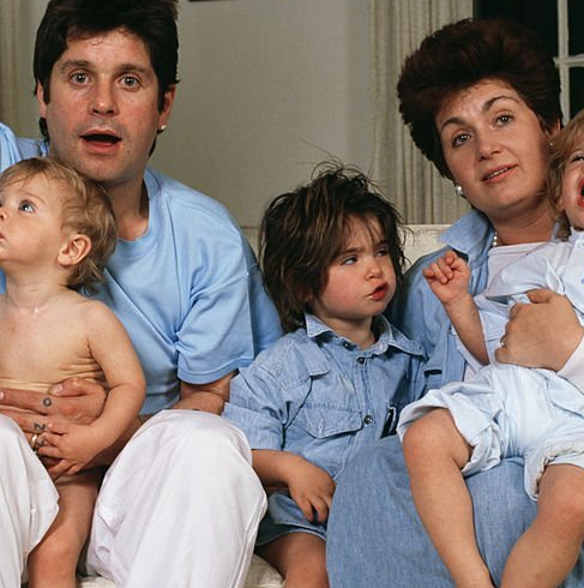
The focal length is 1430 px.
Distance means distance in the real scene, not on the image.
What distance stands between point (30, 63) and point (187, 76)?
1.93 feet

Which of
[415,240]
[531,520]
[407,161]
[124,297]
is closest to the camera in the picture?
[531,520]

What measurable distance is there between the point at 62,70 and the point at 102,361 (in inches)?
18.7

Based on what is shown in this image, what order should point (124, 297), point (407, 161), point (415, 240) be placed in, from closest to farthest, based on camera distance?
point (124, 297) → point (415, 240) → point (407, 161)

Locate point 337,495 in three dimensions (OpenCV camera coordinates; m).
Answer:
(0.06, 0.28, 1.95)

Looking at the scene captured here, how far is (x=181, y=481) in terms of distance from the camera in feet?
5.98

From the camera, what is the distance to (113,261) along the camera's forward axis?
88.3 inches

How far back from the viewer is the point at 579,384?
6.25 feet

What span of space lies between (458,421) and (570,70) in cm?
273

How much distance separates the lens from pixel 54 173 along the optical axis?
2086 millimetres

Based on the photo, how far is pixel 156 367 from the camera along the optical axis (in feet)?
7.37

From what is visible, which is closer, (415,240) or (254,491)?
(254,491)

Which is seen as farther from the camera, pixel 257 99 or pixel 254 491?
pixel 257 99

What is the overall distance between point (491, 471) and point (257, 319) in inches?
23.7

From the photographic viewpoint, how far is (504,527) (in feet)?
5.92

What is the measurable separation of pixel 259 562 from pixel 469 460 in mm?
355

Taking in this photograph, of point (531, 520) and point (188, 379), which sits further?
point (188, 379)

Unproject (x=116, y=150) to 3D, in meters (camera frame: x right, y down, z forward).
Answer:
(-0.27, -0.22, 2.17)

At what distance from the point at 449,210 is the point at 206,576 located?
265 cm

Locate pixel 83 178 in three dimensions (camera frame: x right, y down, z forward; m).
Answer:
(-0.31, -0.17, 2.14)

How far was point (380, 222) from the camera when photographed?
2243mm

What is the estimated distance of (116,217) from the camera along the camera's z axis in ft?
7.44

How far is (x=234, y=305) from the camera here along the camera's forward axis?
7.43 feet
